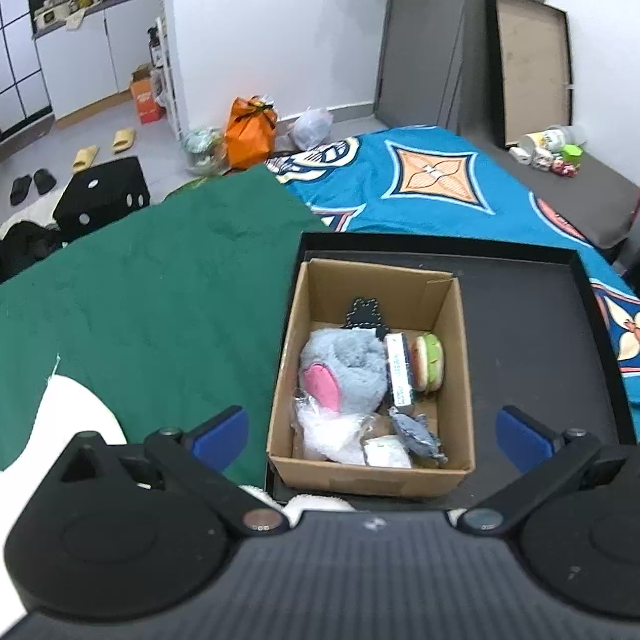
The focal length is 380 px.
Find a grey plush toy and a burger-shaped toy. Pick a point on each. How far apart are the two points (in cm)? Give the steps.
Grey plush toy: pixel (348, 359), depth ≈ 33.8 cm
Burger-shaped toy: pixel (429, 362), depth ≈ 35.6 cm
Offset in the image plane ≈ 7.6 cm
Depth offset = 35.6 - 33.8 = 1.8 cm
Straight-line distance = sqrt(offset in the image plane^2 + depth offset^2) = sqrt(7.6^2 + 1.8^2) = 7.8 cm
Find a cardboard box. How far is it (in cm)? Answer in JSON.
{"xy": [371, 476], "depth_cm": 26.4}
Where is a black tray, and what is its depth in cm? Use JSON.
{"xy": [530, 337], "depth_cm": 46.0}
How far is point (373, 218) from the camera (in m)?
0.57
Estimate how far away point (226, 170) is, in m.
1.33
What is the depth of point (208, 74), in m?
1.13
